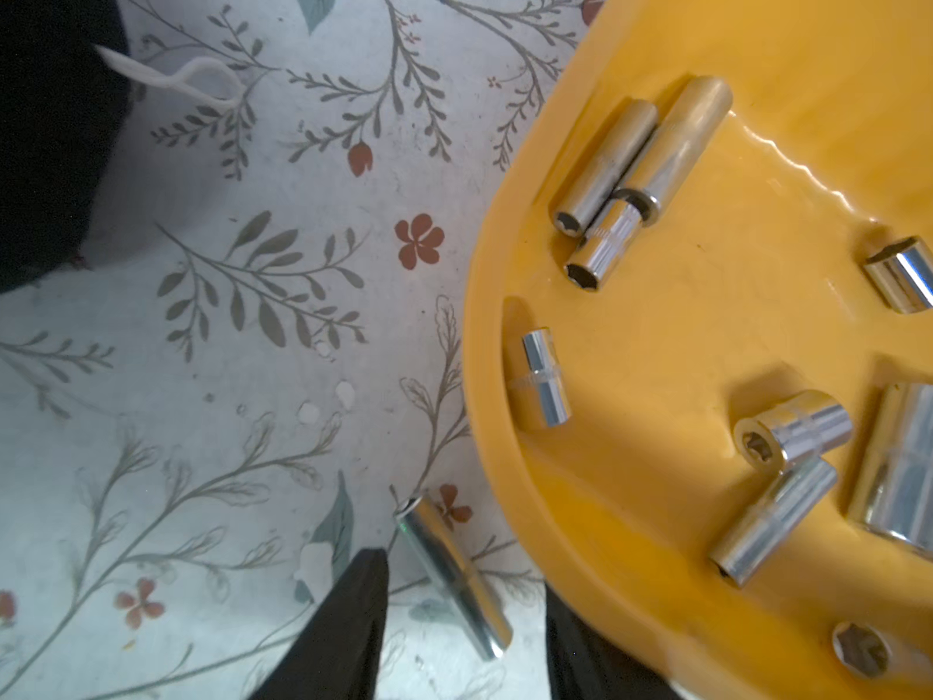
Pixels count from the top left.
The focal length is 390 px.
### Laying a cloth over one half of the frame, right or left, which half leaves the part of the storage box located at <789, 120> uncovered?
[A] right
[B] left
B

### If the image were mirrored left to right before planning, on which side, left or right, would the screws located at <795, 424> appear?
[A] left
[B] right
A

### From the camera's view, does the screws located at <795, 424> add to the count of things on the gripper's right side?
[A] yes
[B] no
A

